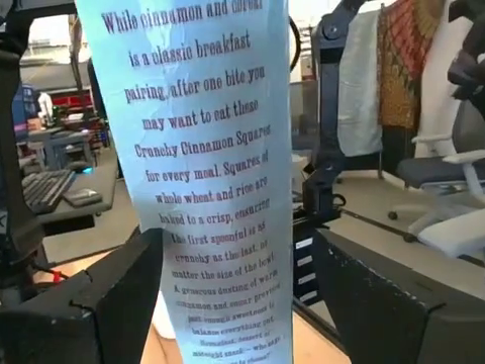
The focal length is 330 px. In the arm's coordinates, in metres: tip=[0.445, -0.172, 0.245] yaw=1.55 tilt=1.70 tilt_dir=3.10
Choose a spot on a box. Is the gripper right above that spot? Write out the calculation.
Box: pixel (221, 302)
Where the gripper would land: (239, 242)
Error right in the picture ≈ -0.009 m
Error up in the picture ≈ 0.008 m (measured in the arm's xy plane; from this camera angle, the point appears below the landing spot)
Picture right, in the arm's axes = (cos(yaw), sin(yaw)) = (cos(1.55), sin(1.55)) = (0.021, 1.000)
Picture up, in the arm's axes = (-sin(yaw), cos(yaw)) = (-1.000, 0.021)
Move = error right × picture right + error up × picture up = -0.009 × (0.021, 1.000) + 0.008 × (-1.000, 0.021) = (-0.008, -0.009) m
New position = tip + move = (0.445, -0.172) + (-0.008, -0.009) = (0.437, -0.181) m
Length of the move = √((-0.008)² + (-0.009)²) = 0.012 m
Lined up (within 0.02 m)? 0.012 < 0.02, so yes
